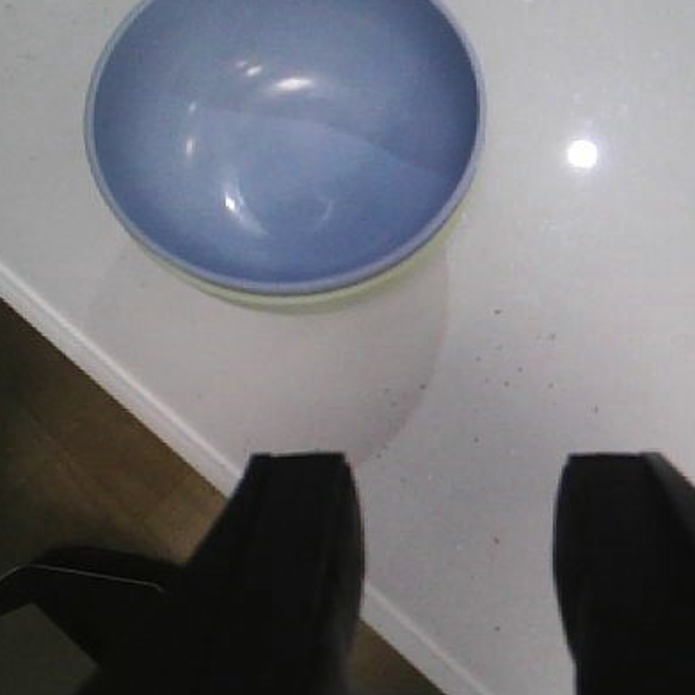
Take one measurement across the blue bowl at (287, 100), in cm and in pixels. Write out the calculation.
Physical span: about 13.5 cm
Edges: (86, 129), (480, 111)
Span in the image = sqrt((480 - 86)^2 + (129 - 111)^2) = 394 px
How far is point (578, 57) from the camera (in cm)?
39.9
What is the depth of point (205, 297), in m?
0.353
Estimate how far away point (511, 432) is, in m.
0.330
